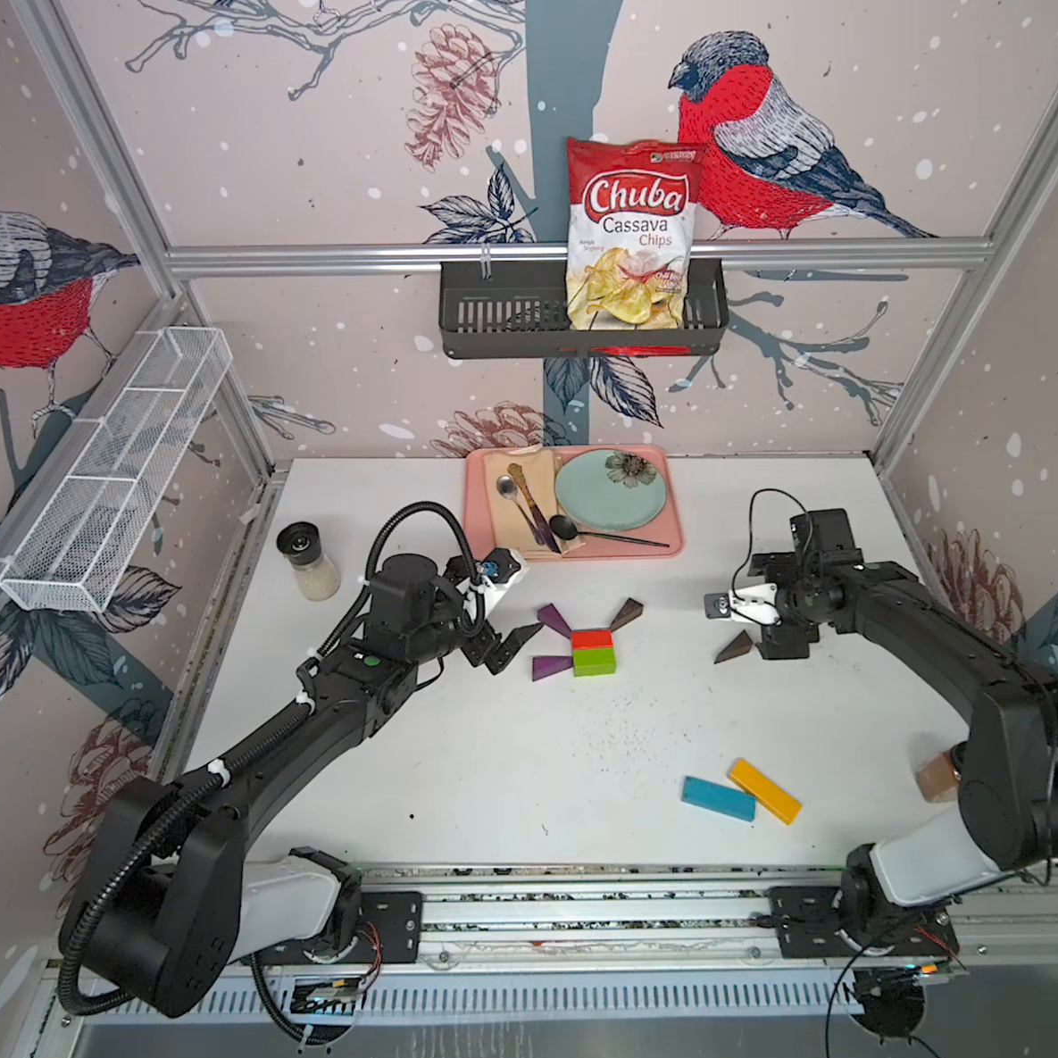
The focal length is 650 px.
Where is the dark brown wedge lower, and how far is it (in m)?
(631, 609), 0.991 m
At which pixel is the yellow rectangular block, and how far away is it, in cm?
(763, 790), 84.6 cm
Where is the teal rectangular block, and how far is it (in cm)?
(703, 793), 84.3 cm
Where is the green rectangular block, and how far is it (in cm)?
(586, 659), 94.1 cm
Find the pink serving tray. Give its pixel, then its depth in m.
(662, 535), 1.119 m
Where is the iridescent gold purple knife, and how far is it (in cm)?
(516, 472), 120.2 cm
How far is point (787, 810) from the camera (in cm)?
82.5
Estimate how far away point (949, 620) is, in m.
0.571
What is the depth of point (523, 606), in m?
1.008
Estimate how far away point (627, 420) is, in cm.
121.7
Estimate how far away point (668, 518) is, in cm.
113.3
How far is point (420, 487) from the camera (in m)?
1.198
